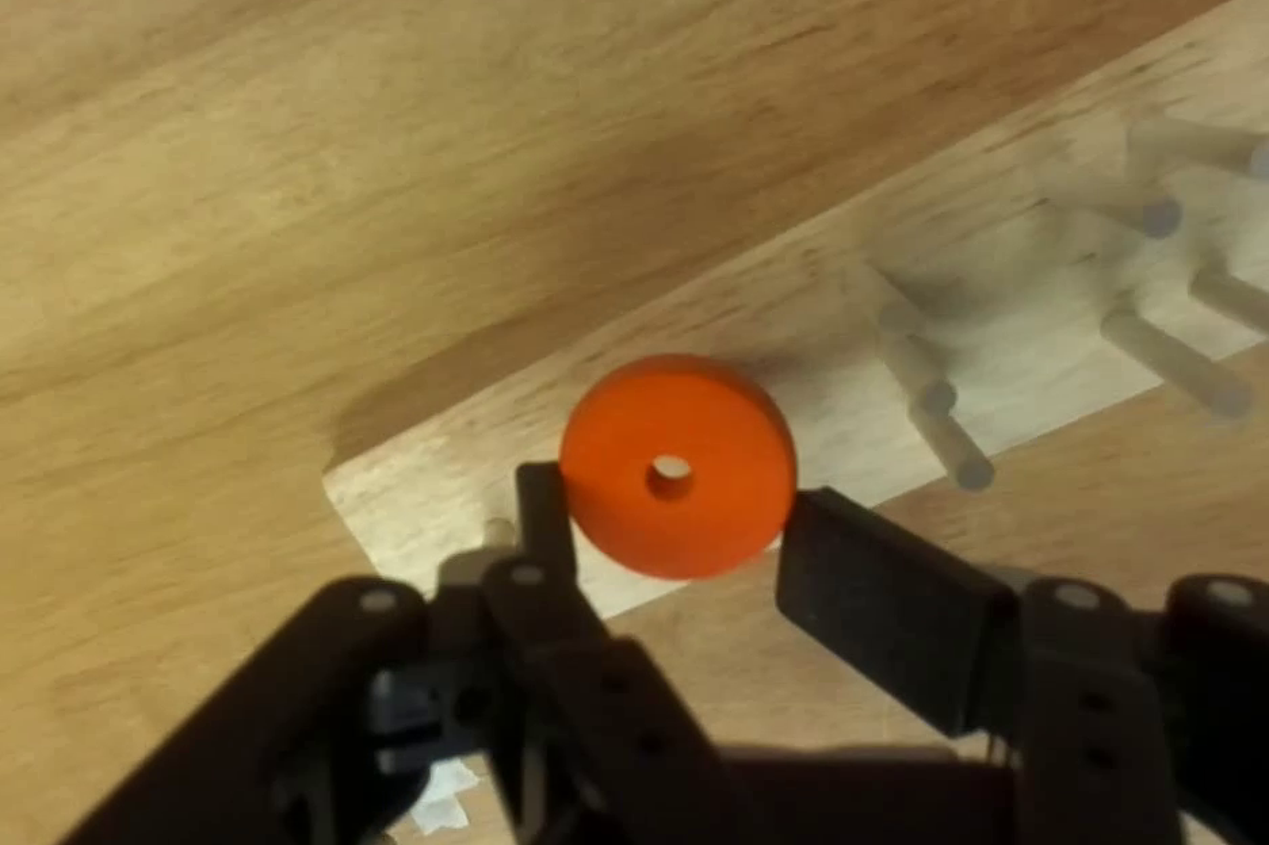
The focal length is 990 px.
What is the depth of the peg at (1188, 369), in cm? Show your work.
Physical size ≈ 2.7 cm
Edge pixels: (1107, 315), (1249, 411)
Size in pixels = √((1249 - 1107)² + (411 - 315)²) = 171 px
Distance from the camera = focal length × physical size / size in pixels = 990 × 2.7 / 171 = 15.6 cm
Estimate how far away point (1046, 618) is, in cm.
11.6
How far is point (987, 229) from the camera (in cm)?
16.5
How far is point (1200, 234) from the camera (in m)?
0.16
